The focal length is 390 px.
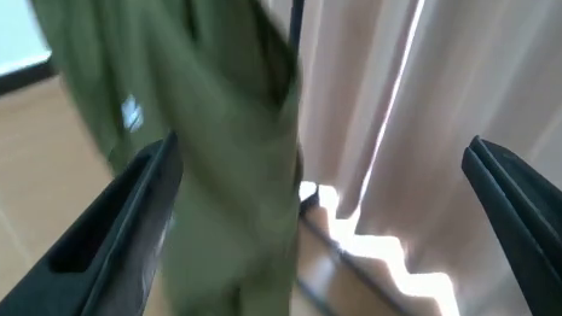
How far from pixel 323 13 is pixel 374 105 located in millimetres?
219

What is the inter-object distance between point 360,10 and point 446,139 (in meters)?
0.302

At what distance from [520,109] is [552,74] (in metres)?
0.079

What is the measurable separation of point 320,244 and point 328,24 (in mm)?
605

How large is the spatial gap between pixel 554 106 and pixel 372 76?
0.327m

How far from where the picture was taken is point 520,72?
60.1 cm

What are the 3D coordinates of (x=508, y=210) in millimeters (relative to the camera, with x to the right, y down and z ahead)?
(70, 16, 118)

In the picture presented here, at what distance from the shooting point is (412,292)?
3.302ft

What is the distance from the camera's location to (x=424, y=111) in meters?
0.773

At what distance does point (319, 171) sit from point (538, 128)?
604mm

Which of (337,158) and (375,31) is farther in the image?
(337,158)

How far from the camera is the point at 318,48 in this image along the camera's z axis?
33.35 inches

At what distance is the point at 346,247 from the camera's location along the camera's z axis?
109.5 centimetres

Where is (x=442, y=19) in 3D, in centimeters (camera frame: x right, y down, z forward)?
(26.8, -22.8, 64.4)

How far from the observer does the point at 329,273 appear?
3.450ft

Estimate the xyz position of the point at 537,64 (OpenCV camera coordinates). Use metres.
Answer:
(0.384, -0.140, 0.577)

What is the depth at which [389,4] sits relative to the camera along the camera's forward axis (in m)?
0.688

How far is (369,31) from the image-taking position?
2.399 feet

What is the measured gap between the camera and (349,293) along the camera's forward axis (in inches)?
39.98

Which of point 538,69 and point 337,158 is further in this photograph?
point 337,158
